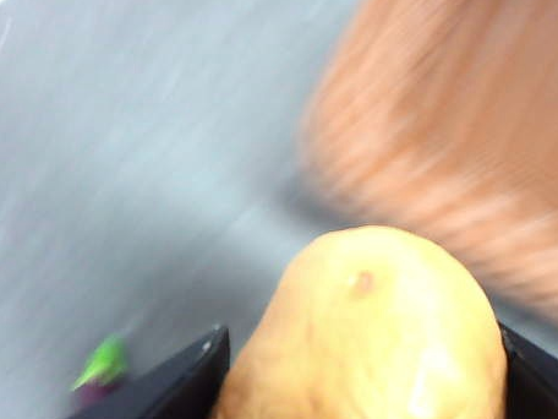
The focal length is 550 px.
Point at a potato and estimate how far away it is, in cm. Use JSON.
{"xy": [361, 391], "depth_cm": 8.5}
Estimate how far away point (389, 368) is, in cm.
8.7
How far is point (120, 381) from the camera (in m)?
0.387
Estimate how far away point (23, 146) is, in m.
0.491
